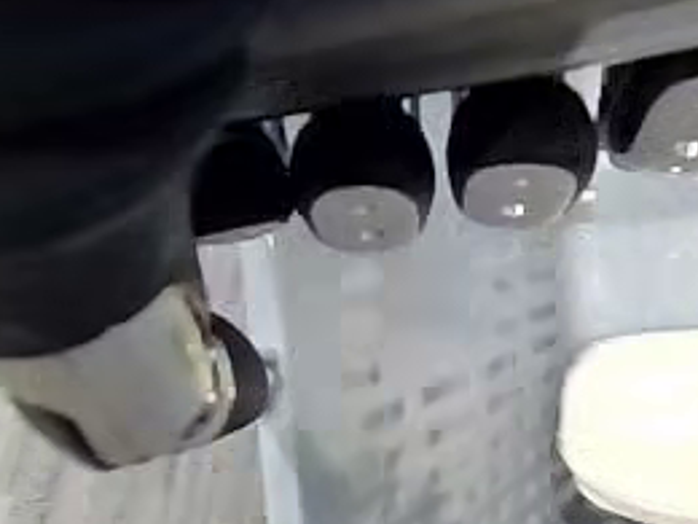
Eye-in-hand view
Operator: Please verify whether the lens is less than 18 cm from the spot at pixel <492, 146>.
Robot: Yes.
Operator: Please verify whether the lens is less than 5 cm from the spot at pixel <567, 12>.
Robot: No.
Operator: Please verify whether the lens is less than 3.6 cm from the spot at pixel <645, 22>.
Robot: No.
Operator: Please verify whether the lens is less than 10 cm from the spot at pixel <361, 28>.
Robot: Yes.
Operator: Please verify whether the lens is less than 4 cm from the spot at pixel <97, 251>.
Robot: No.
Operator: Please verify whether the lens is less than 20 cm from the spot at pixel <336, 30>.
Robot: Yes.
